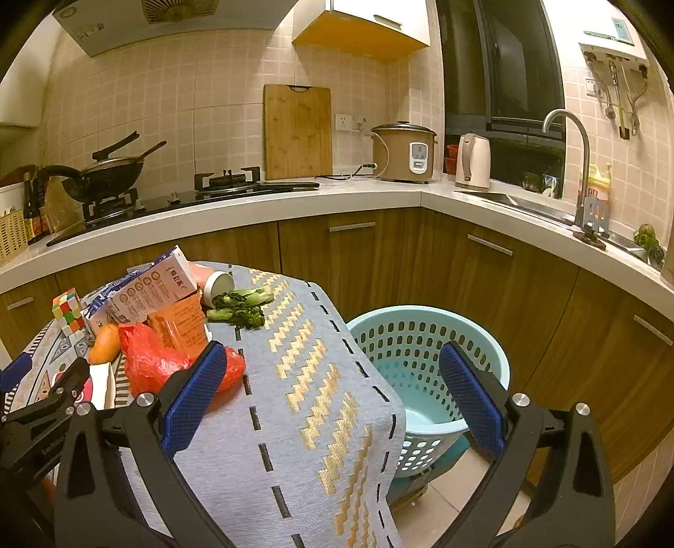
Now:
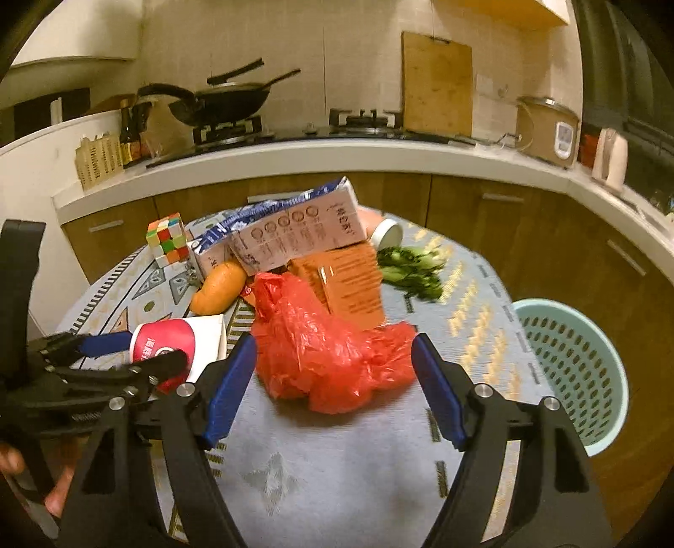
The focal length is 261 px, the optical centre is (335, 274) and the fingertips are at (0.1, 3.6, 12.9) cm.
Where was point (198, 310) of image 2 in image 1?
[93, 363]
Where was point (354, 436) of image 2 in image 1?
[200, 434]
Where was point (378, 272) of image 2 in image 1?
[202, 312]
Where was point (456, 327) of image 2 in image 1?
[275, 344]
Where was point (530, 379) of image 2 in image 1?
[355, 374]
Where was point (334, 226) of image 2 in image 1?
[172, 284]
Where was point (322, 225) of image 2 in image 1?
[164, 285]
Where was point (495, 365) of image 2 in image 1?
[310, 368]
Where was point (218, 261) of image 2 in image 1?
[103, 323]
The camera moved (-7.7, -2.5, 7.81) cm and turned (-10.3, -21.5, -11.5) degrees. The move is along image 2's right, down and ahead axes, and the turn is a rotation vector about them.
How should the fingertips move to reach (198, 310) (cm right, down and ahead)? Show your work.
Same point in image 1: (93, 363)
Lens distortion: too large to triangulate
Depth by eye ≈ 22.6 cm
Right of the camera ≈ -13.3 cm
Down from the camera ≈ 3.5 cm
From the fingertips = (right, down, depth) - fingertips = (-13.3, 3.5, 22.6) - (0.1, 3.6, 12.9) = (-13.4, -0.1, 9.7) cm
Between the fingers? no
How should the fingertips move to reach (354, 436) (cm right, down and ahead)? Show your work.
Same point in image 1: (200, 434)
Lens distortion: too large to triangulate
Depth by eye ≈ 14.7 cm
Right of the camera ≈ 1.3 cm
Down from the camera ≈ 10.7 cm
From the fingertips = (right, down, depth) - fingertips = (1.3, 10.7, 14.7) - (0.1, 3.6, 12.9) = (1.2, 7.1, 1.8) cm
Between the fingers? no
